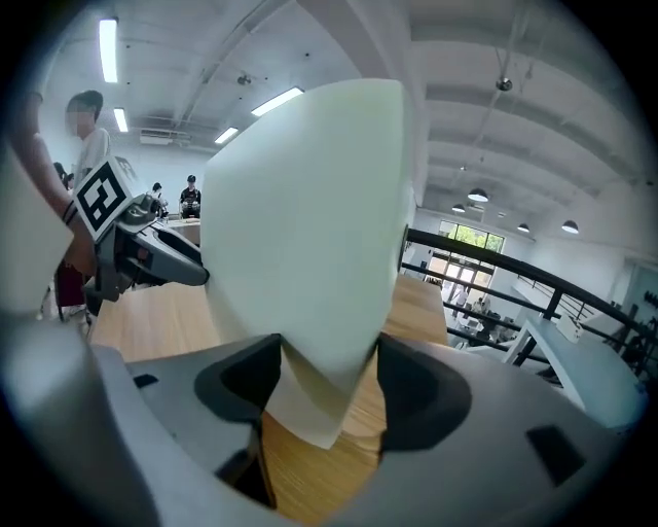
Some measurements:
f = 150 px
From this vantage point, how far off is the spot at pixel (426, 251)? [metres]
6.418 metres.
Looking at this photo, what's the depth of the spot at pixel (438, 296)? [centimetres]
Somewhere near 62.5 centimetres.
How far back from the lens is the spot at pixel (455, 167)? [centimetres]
Around 358.1 centimetres.
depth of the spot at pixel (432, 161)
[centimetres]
Maybe 386.3 centimetres.
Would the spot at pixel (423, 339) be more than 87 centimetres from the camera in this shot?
no
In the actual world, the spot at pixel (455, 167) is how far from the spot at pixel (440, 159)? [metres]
Close to 0.589 metres.
